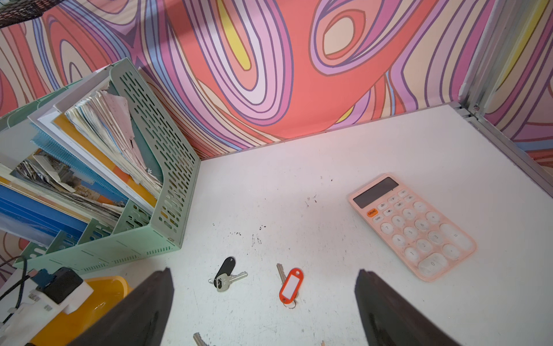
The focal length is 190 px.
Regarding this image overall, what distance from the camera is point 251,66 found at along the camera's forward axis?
432 mm

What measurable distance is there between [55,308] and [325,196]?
0.42 meters

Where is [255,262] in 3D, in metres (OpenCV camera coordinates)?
(-0.020, 0.143, 0.330)

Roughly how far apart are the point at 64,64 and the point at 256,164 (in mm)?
513

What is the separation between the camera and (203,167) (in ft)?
1.84

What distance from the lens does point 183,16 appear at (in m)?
0.38

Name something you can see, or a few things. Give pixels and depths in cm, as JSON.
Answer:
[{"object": "pink calculator", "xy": [412, 228], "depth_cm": 27.8}, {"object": "white label", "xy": [291, 286], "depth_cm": 28.7}, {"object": "loose black-tagged key", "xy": [225, 269], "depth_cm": 33.7}]

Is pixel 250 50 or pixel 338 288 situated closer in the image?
pixel 338 288

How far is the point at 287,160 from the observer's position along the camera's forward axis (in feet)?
1.53

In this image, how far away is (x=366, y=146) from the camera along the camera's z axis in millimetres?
417

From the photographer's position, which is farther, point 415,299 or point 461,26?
point 461,26

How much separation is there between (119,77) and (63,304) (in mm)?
345

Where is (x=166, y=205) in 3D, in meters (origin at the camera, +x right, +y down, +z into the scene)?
(-0.203, 0.062, 0.393)

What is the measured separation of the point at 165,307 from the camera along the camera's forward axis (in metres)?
0.09

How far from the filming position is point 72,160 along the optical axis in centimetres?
35.3

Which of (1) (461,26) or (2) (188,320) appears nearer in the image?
(2) (188,320)

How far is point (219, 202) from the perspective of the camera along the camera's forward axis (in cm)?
44.9

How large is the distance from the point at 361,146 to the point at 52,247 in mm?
675
